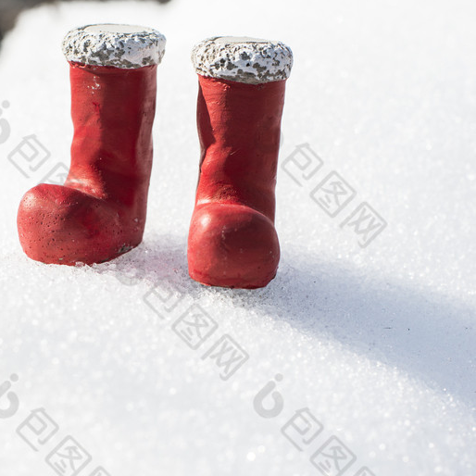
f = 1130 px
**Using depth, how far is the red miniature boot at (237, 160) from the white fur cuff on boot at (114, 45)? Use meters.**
About 0.033 meters, straight-line.

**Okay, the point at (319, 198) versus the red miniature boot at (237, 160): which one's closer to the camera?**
The nearer one is the red miniature boot at (237, 160).

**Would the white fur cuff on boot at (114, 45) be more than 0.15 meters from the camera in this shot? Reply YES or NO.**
YES

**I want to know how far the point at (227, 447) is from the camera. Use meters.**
0.195 meters or so.

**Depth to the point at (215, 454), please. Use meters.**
About 0.194 meters from the camera.

